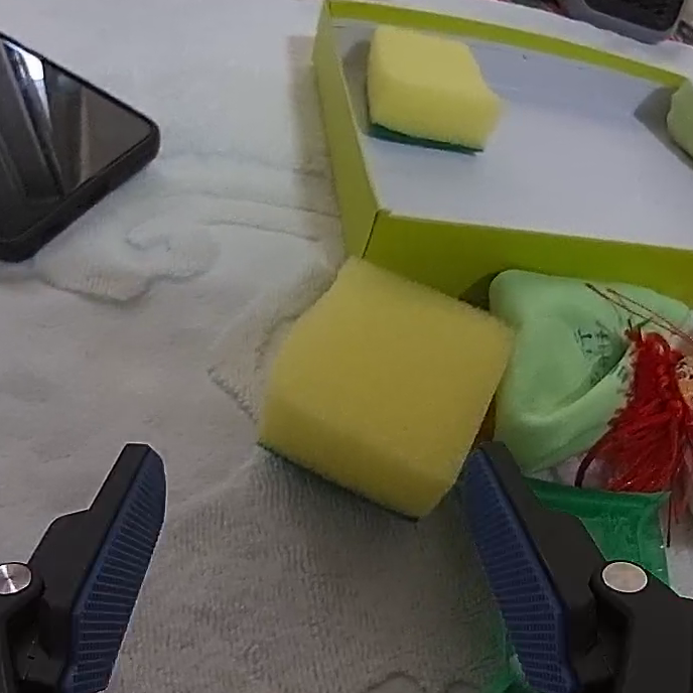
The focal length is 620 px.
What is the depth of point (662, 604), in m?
0.066
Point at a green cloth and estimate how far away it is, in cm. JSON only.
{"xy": [567, 381], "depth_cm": 15.5}
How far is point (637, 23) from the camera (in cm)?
42.4
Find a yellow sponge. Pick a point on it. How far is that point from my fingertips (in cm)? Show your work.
Where the fingertips would meet: pixel (310, 456), depth ~ 13.1 cm
Yellow sponge: pixel (383, 381), depth ~ 13.9 cm
Ahead = object depth - fingertip depth = 13.9 - 13.1 = 0.8 cm
Right of the fingertips ~ 1.7 cm
Down from the fingertips ~ -1.5 cm
Total distance = sqrt(ahead**2 + right**2 + down**2) = sqrt(0.8**2 + 1.7**2 + (-1.5)**2) = 2.4 cm
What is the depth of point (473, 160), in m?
0.248
